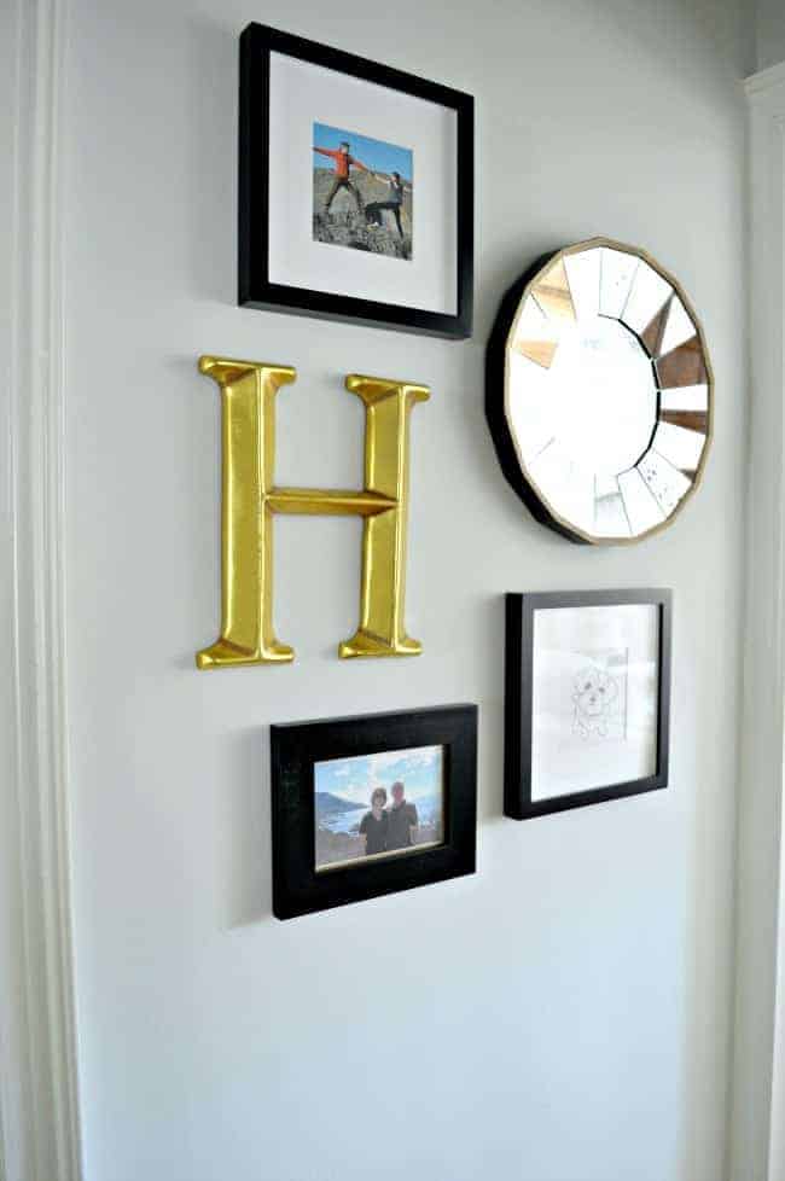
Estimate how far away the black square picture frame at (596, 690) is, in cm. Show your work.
Edges: (586, 590), (586, 806)
Actual size ≈ 28.0 cm
Apparent size = 806 − 590 = 216 px
Focal length ≈ 970 px
Depth = focal length × actual size ÷ apparent size = 970 × 28.0 ÷ 216 = 125.7 cm
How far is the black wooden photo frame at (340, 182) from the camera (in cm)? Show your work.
Edges: (350, 53), (350, 323)
Actual size ≈ 30.0 cm
Apparent size = 323 − 53 = 270 px
Depth = focal length × actual size ÷ apparent size = 970 × 30.0 ÷ 270 = 107.8 cm
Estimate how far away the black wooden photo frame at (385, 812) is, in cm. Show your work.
Edges: (475, 705), (276, 917)
Actual size ≈ 33.6 cm
Apparent size = √((475 − 276)² + (917 − 705)²) = 291 px
Depth = focal length × actual size ÷ apparent size = 970 × 33.6 ÷ 291 = 112.0 cm
